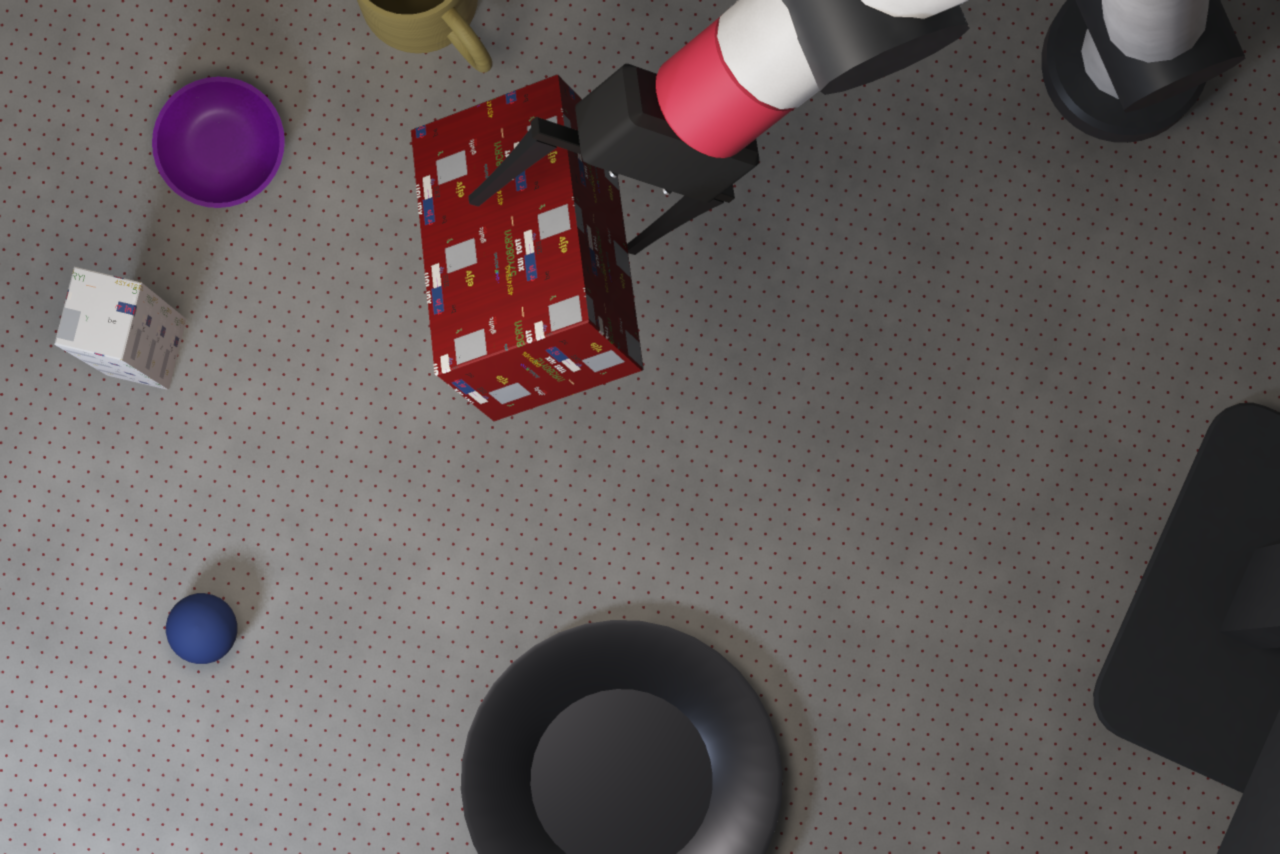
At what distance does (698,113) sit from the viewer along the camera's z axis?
1.560 metres

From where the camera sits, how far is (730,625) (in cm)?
196.7

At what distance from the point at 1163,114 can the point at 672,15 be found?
30.6 cm

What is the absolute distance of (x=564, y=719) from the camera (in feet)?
6.424

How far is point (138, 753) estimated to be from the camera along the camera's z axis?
1.960 m

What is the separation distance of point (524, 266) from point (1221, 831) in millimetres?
609

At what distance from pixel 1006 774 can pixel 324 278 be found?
513mm

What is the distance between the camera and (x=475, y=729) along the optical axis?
6.387 feet

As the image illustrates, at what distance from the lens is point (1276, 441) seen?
1.966 metres

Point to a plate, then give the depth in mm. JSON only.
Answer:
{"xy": [621, 749], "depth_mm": 1957}

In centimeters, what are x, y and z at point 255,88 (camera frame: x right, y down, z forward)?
(-23.4, -20.6, 197.1)

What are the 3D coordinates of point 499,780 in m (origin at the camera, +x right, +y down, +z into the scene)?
(-0.084, 0.213, 1.948)

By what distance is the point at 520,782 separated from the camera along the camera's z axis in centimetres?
195.3

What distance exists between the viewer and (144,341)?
6.082 feet

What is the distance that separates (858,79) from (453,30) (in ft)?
1.465

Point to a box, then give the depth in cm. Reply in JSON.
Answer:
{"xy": [120, 328], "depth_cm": 179.8}
